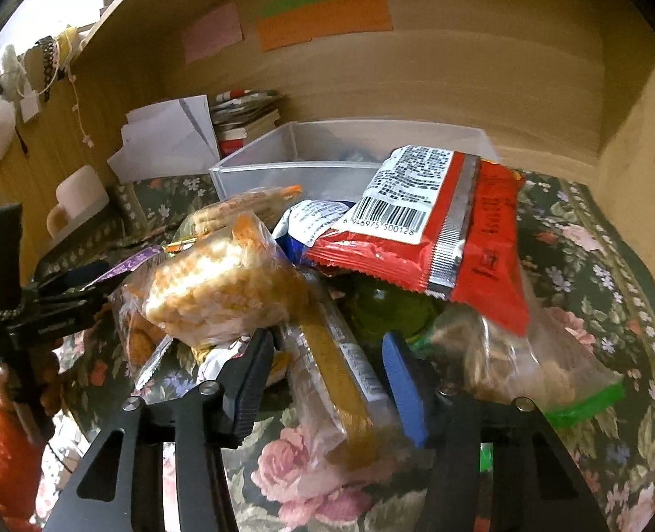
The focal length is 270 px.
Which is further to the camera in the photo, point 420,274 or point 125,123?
point 125,123

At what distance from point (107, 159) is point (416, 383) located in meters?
0.546

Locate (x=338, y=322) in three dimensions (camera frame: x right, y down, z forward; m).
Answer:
(0.005, 0.027, 0.129)

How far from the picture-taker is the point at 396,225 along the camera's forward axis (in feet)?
0.315

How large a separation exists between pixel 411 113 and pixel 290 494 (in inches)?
16.41

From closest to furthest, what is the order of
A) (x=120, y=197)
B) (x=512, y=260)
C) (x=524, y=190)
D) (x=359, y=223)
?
(x=512, y=260), (x=359, y=223), (x=524, y=190), (x=120, y=197)

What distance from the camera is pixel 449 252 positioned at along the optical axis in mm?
81

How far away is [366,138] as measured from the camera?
12.23 inches

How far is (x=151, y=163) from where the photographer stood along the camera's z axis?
1.188ft

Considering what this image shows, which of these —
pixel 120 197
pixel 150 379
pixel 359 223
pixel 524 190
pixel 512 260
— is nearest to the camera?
pixel 512 260

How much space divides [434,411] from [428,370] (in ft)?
0.063

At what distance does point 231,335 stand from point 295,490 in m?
0.081

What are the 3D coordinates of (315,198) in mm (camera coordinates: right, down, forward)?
(-10, -55, 216)

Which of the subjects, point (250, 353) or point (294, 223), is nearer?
point (250, 353)

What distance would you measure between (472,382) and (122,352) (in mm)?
225

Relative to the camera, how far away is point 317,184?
0.204 metres

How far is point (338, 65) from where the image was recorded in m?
0.311

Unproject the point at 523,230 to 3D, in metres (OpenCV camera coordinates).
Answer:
(0.185, -0.034, 0.206)

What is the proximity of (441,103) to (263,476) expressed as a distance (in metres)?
0.420

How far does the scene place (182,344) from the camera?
161 mm

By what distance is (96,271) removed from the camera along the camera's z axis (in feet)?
0.693

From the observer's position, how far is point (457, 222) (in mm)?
89

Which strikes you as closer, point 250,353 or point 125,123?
point 250,353
